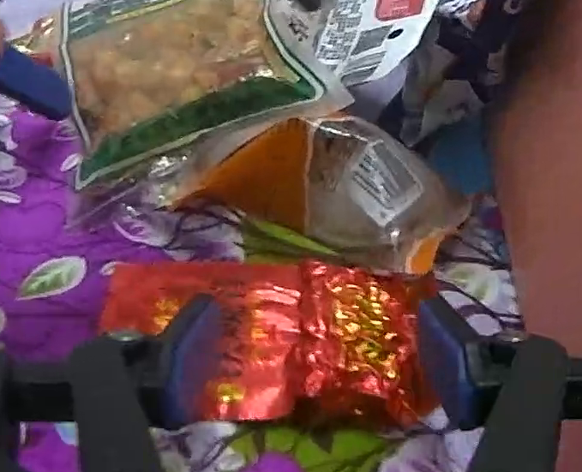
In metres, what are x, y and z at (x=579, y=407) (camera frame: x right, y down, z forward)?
(0.043, 0.027, 0.088)

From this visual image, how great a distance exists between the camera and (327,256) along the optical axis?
21.0cm

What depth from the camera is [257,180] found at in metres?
0.21

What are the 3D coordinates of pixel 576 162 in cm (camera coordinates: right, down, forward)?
(8.6, -2.1, 17.8)

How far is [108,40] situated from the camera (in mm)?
262

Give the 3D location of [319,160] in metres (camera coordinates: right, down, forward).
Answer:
(0.009, -0.025, 0.208)

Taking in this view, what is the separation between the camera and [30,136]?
0.25 m

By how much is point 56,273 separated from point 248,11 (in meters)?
0.13

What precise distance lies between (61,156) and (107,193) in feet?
0.11

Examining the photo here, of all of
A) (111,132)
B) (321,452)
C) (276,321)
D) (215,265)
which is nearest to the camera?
(321,452)

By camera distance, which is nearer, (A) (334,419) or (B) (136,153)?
(A) (334,419)

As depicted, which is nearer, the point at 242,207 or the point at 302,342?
the point at 302,342

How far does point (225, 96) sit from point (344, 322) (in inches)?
3.71

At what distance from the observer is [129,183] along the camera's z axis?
0.729 feet

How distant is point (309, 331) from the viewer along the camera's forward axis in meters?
0.18

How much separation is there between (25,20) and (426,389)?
306 millimetres

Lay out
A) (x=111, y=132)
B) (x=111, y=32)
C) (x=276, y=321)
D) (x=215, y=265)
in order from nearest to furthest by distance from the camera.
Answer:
1. (x=276, y=321)
2. (x=215, y=265)
3. (x=111, y=132)
4. (x=111, y=32)

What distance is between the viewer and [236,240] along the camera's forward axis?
212 millimetres

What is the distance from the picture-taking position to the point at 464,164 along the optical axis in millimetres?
281

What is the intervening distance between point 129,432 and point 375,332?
0.374ft

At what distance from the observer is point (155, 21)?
26.3 cm

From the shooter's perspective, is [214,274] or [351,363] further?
[214,274]
